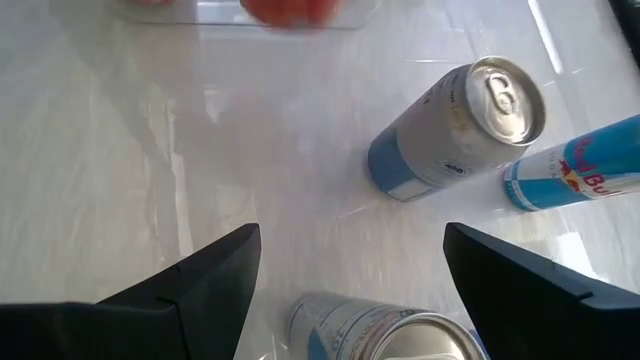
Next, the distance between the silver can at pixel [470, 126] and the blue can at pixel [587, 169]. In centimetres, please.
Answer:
14.2 cm
